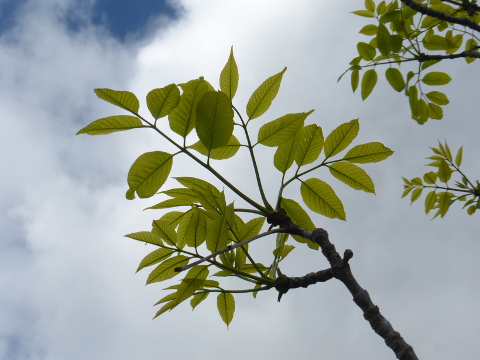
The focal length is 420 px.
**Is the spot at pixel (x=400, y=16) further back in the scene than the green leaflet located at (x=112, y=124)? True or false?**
True.

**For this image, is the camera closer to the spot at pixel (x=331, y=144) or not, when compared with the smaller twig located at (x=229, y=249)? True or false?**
False.

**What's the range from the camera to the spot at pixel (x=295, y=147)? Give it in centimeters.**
Approx. 48.9 centimeters.

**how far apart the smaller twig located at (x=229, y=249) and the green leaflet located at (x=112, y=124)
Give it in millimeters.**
Approx. 208 millimeters.

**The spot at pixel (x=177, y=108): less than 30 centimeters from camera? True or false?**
False.

